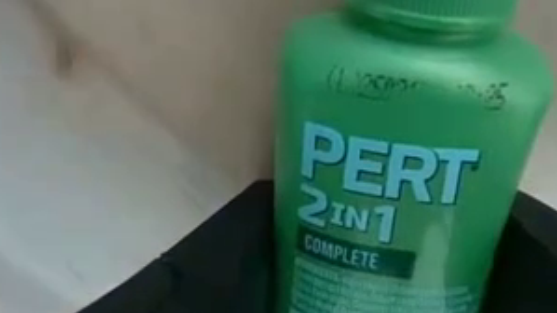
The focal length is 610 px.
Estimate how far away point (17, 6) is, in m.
0.100
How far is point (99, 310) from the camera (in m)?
0.062
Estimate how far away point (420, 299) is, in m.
0.090
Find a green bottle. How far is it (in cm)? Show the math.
Position in the image: (414, 84)
Opposite edges: (277, 157), (520, 173)
Size in the image = √((520 - 277)² + (173 - 157)²) = 244 px
Actual size ≈ 3.5 cm
Distance = focal length · actual size / size in the image = 610 · 3.5 / 244 = 8.8 cm
